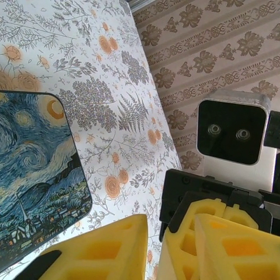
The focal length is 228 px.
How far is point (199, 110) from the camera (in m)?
0.144
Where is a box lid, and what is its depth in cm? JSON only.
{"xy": [20, 176], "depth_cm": 17.8}
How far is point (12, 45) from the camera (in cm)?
28.6
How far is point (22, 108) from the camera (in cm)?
19.4
